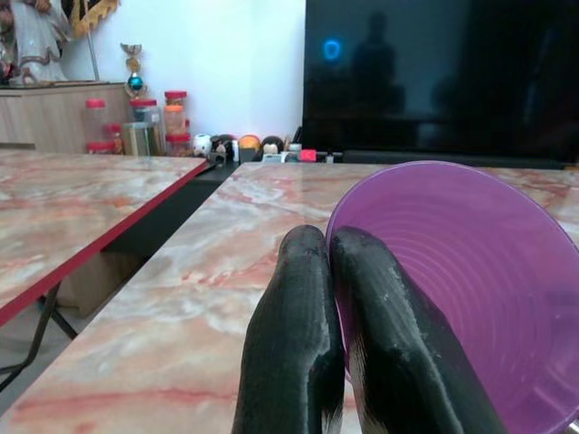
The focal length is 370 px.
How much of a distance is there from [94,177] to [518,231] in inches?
33.46

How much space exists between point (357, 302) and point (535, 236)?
74 mm

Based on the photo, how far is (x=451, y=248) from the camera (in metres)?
0.130

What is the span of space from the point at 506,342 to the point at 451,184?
2.02 inches

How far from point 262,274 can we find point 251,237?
0.327ft

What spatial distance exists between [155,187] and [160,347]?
1.565 ft

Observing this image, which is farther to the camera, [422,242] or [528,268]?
[422,242]

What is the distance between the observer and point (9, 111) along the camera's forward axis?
1105 millimetres

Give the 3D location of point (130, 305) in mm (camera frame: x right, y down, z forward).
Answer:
(-154, 87, 352)

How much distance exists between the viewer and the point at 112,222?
0.547 m

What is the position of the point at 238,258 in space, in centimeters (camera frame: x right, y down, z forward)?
(-6.2, 5.2, 43.9)

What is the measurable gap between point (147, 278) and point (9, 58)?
4.780ft

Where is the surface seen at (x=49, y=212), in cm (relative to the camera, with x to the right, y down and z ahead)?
(-38.8, -0.3, 58.7)

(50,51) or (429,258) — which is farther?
(50,51)

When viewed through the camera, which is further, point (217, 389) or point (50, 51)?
point (50, 51)

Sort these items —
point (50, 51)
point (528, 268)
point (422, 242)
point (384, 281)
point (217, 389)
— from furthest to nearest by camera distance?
point (50, 51)
point (217, 389)
point (422, 242)
point (528, 268)
point (384, 281)

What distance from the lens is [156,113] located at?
1.508 meters

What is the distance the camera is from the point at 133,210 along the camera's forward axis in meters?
0.596

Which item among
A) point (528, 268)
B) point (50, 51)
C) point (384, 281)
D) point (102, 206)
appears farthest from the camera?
point (50, 51)

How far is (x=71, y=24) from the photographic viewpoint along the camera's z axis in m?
1.494

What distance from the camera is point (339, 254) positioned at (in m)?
0.083

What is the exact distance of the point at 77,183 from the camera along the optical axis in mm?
747

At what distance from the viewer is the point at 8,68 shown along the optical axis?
1.344 meters
